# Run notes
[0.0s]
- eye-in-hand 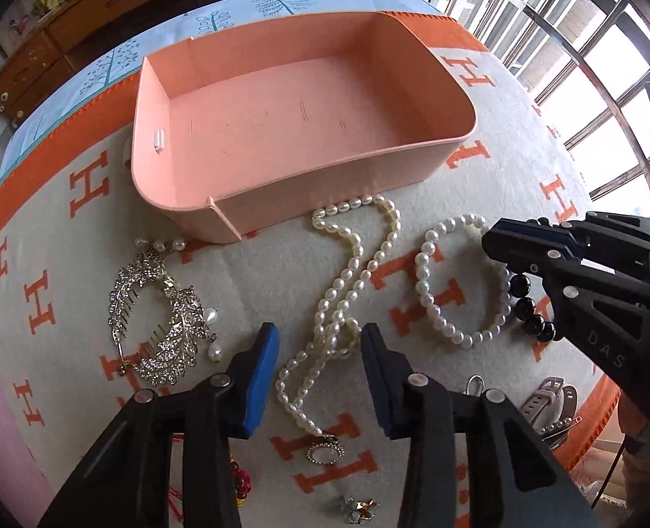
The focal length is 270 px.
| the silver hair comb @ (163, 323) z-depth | 12.5 centimeters. |
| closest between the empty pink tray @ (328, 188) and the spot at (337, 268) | The empty pink tray @ (328, 188). |
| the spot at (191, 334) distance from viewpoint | 12.5 centimeters. |
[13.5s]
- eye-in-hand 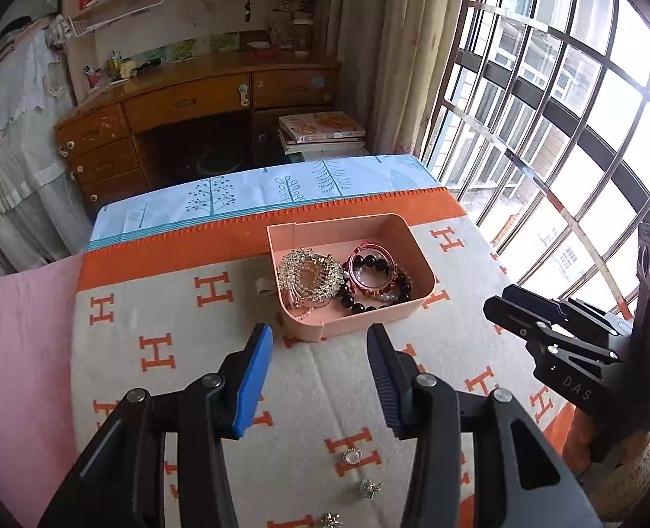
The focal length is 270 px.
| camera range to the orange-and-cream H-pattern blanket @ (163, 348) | 25.5 centimeters. |
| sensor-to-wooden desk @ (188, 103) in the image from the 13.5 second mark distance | 74.8 centimeters. |
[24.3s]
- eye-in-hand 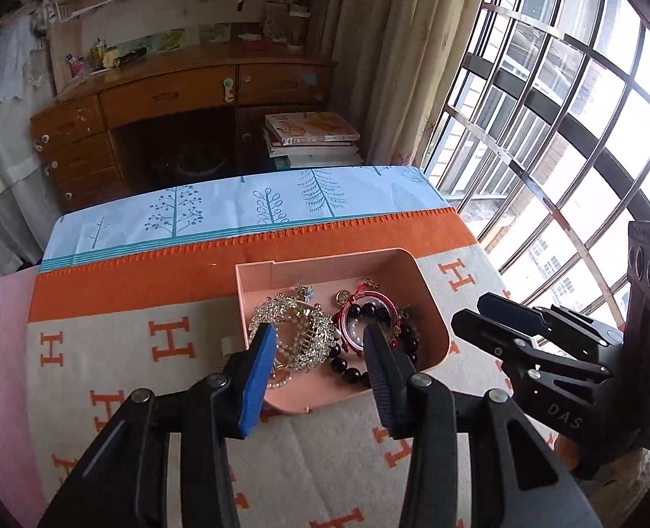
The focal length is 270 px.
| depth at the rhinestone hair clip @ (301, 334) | 22.2 centimeters. |
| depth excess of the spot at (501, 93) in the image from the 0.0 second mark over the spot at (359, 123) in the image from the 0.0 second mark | 2.9 centimeters. |
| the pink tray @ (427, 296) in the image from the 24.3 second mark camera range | 25.0 centimeters. |
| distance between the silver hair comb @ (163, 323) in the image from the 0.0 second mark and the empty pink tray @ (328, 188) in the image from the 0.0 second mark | 11.2 centimeters. |
